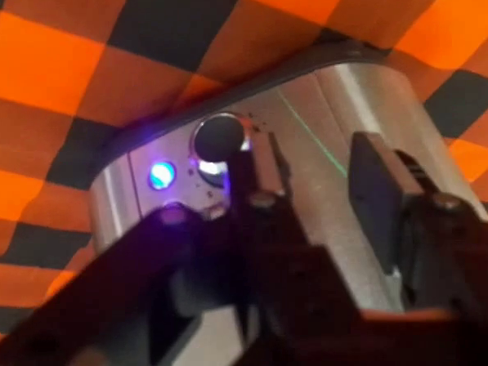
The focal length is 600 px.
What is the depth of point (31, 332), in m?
0.09
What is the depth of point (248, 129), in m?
0.21
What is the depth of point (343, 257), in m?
0.19
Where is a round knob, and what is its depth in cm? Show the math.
Position in the image: (219, 137)
Endpoints: (218, 114), (218, 162)
Apparent size = 162 - 114 = 48 px
Actual size ≈ 1.8 cm
Depth = focal length * actual size / apparent size = 600 * 1.8 / 48 = 22.5 cm
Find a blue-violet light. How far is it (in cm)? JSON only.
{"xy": [161, 175], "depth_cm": 23.2}
